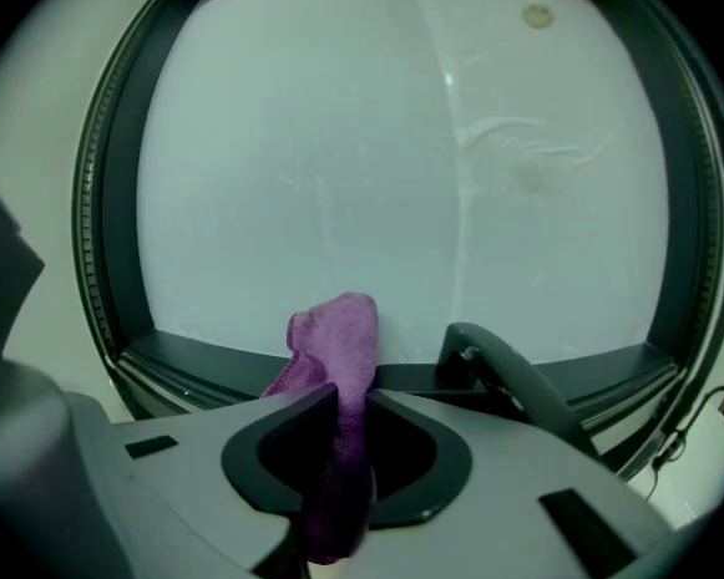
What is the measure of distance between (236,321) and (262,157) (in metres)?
0.151

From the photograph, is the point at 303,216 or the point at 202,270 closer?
the point at 303,216

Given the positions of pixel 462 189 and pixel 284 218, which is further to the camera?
pixel 284 218

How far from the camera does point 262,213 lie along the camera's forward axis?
13.5 cm

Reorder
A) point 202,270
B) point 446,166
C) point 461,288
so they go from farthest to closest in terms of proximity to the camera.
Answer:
point 202,270 → point 461,288 → point 446,166

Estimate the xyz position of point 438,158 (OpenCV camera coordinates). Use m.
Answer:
(0.052, -0.090, 0.109)

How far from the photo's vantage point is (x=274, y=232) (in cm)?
13.8

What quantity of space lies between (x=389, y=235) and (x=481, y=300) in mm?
88

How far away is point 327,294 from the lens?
0.482 ft

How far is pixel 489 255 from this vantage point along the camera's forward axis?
4.88 inches

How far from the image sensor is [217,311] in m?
0.166

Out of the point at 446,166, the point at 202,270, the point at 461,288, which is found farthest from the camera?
the point at 202,270

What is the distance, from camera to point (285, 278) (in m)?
0.147

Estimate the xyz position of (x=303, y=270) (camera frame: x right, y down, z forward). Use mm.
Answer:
(-46, -15, 144)

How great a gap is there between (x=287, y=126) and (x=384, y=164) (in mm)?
82

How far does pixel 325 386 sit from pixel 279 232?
0.382 feet

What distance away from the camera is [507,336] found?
5.46 inches

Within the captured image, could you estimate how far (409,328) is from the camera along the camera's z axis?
0.481ft

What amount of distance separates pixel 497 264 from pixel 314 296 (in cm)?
14.5

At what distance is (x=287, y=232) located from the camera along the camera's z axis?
0.449ft

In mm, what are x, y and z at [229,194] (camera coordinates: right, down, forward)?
(-113, -82, 133)

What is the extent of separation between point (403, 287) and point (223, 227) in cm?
16.3

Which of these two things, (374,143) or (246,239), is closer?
(374,143)
